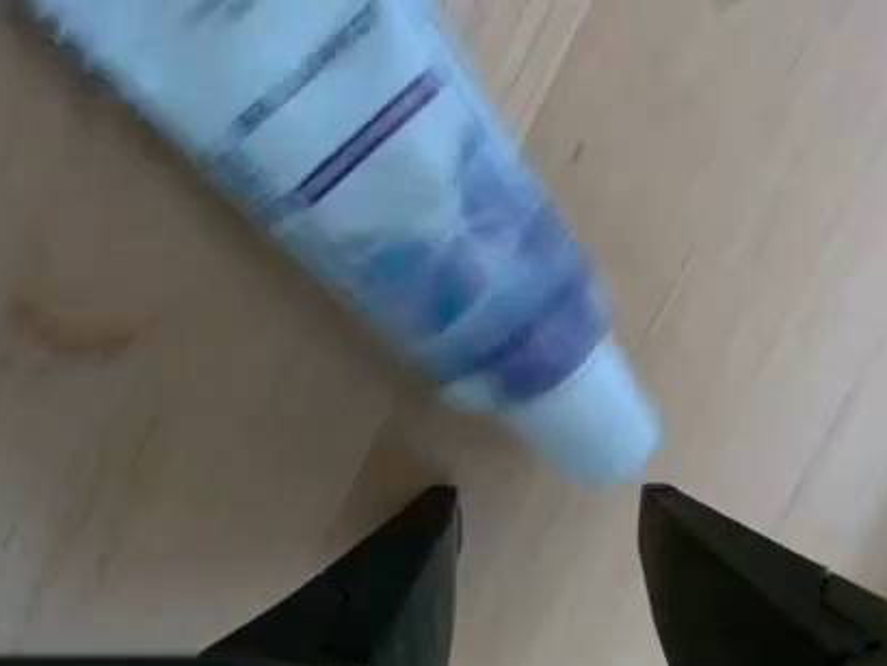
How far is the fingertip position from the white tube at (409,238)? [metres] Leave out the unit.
0.053

